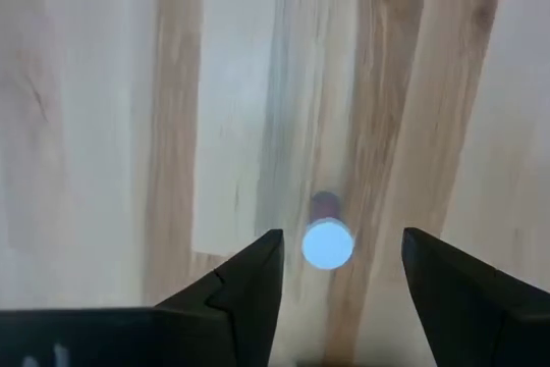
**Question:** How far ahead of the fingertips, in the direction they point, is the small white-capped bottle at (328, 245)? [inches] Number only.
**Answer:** 2

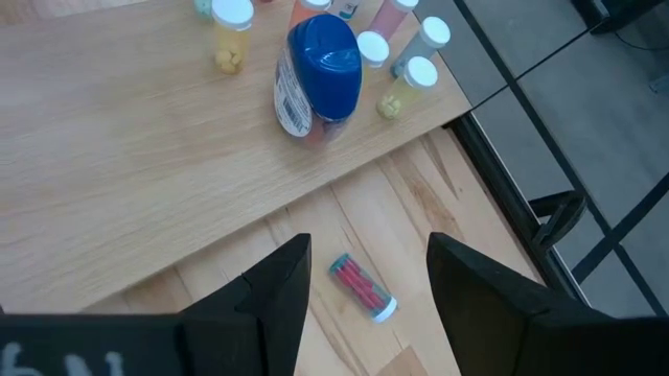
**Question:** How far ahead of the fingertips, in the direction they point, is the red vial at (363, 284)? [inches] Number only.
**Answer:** 6

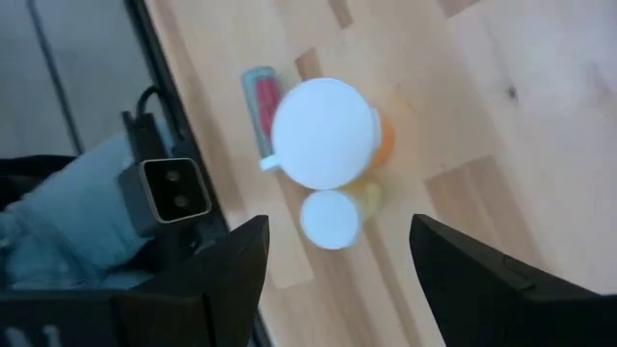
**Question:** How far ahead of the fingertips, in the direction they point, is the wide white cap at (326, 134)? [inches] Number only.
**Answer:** 1

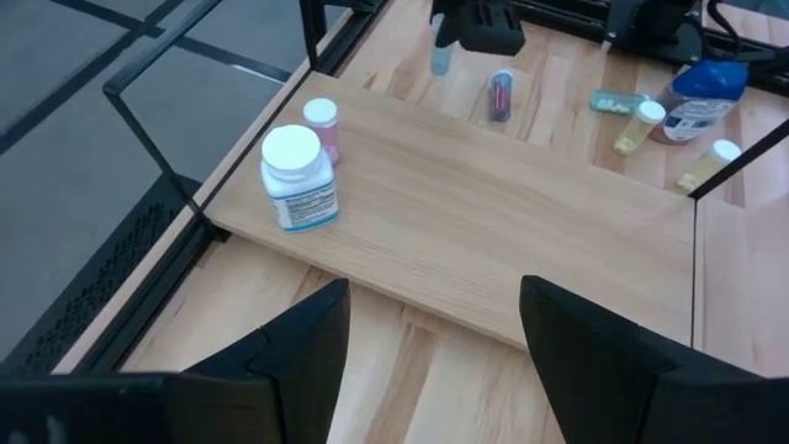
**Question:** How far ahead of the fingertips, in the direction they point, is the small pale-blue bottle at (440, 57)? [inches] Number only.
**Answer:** 16

